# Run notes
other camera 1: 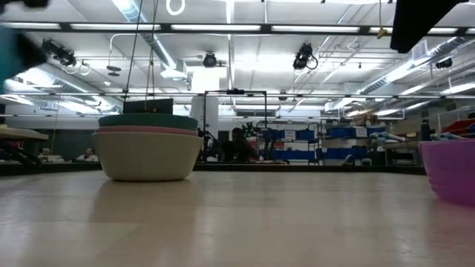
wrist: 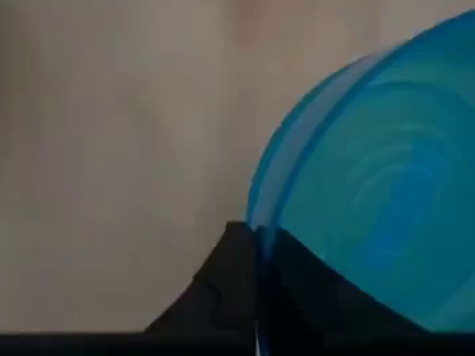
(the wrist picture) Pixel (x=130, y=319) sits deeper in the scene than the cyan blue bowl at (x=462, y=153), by fifty-four millimetres.
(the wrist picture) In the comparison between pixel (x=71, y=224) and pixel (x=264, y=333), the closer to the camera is pixel (x=264, y=333).
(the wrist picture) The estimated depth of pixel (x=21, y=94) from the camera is two hundred millimetres.
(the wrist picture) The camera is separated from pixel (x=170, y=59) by two hundred sixteen millimetres.
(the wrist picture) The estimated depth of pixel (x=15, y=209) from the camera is one hundred ninety-two millimetres.
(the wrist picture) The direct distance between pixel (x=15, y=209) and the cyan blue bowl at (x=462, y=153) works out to one hundred seventy-eight millimetres.
